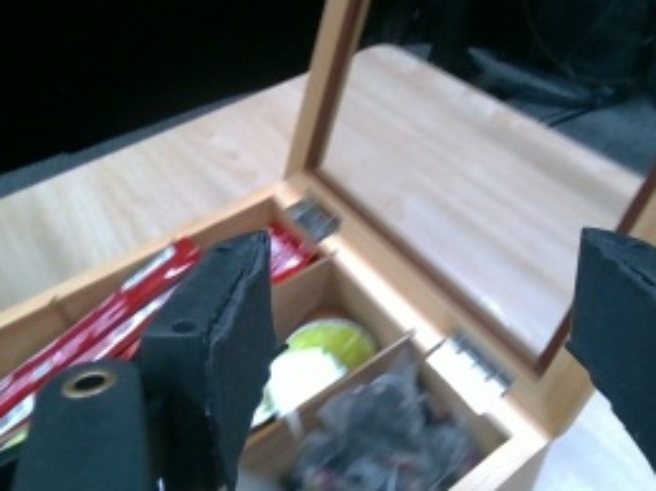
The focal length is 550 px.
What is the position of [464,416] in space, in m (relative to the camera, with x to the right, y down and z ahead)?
(0.064, 0.079, 0.253)

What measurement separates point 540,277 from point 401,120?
113mm

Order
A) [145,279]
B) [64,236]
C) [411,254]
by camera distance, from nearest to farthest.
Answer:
[411,254]
[145,279]
[64,236]

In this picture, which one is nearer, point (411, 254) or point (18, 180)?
point (411, 254)

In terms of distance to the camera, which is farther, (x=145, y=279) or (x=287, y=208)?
(x=287, y=208)

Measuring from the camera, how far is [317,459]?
10.14 inches

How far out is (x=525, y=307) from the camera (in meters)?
0.24

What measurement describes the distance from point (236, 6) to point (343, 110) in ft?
4.26

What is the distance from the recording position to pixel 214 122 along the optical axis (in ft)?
1.84

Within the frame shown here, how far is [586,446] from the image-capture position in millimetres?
295

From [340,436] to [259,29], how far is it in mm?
1482

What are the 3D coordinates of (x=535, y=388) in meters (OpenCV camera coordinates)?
(0.090, 0.062, 0.232)

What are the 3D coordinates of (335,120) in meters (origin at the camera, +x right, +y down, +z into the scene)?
(0.005, -0.075, 0.329)

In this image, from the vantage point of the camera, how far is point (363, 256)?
308mm

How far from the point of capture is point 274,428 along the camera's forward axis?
0.25 m

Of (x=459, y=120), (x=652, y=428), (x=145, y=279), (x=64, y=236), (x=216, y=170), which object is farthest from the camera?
(x=216, y=170)

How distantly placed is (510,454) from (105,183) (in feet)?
1.37

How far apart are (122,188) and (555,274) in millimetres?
393

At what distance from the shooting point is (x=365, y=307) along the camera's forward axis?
0.988ft

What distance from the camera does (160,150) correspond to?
0.54 metres

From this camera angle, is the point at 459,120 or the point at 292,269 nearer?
the point at 459,120

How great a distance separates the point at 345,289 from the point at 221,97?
1408 mm

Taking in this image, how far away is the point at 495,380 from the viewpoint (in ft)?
0.81
